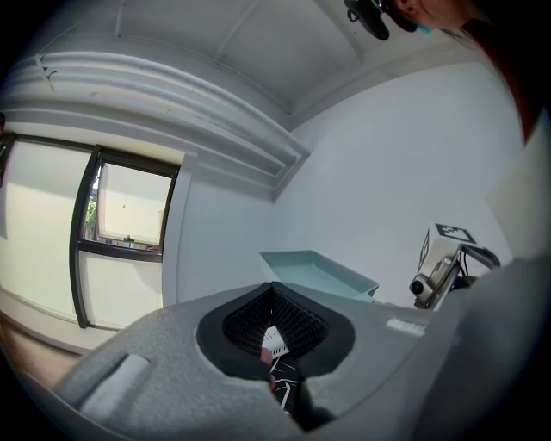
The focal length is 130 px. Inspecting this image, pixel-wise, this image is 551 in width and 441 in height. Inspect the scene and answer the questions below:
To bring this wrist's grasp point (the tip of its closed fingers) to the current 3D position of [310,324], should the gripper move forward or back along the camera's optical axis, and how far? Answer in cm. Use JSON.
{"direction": "back", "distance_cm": 5.3}

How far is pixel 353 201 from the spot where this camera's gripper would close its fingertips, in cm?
93.4

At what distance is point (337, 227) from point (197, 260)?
1127 mm

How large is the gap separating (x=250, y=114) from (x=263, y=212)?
0.927m

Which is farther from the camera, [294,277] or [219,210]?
[219,210]

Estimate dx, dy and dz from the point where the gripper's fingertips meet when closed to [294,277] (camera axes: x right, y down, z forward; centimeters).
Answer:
(3.5, 7.4, 15.4)

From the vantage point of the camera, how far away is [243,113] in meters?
0.767

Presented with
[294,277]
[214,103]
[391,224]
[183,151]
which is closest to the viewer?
[294,277]

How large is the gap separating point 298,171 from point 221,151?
802 millimetres

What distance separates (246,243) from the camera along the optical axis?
125.0cm

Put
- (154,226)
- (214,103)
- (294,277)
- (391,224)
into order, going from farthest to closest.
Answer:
(154,226)
(214,103)
(391,224)
(294,277)

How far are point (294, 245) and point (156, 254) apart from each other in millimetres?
1281

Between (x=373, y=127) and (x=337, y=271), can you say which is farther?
(x=373, y=127)

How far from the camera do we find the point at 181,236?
887 mm

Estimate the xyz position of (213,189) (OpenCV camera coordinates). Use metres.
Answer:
(-0.551, -0.257, 1.083)

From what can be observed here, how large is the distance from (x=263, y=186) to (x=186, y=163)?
2.662 ft

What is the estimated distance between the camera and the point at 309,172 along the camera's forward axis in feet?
3.899

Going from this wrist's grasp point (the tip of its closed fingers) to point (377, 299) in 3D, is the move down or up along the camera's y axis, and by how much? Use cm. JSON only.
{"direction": "down", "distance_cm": 44.3}

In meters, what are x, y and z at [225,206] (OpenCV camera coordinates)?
(-0.450, -0.115, 1.152)

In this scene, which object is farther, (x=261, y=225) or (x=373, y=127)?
(x=261, y=225)

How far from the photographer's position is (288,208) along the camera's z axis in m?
1.326

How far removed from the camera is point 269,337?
0.356 meters

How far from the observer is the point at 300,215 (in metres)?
1.197

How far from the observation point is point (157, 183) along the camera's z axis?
1011mm

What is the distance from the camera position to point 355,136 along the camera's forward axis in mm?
857

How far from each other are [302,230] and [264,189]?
65.4 cm

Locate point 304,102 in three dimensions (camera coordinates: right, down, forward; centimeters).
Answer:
(41.2, -163.6, 143.8)
